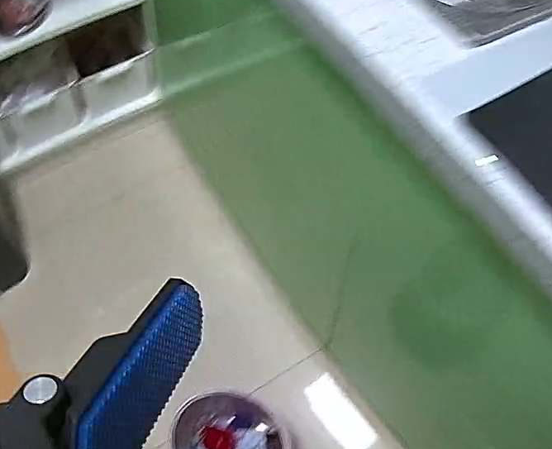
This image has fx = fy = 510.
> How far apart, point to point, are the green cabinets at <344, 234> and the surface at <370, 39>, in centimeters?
Around 29.6cm, point to point.
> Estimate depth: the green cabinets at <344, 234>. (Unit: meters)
I'd say 0.645m.
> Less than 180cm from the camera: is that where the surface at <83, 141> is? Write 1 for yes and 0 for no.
1
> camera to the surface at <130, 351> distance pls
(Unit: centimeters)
I'd estimate 9.3cm.
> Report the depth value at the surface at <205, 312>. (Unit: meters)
I'd say 1.148m.
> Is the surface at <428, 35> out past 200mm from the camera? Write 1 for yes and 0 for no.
1
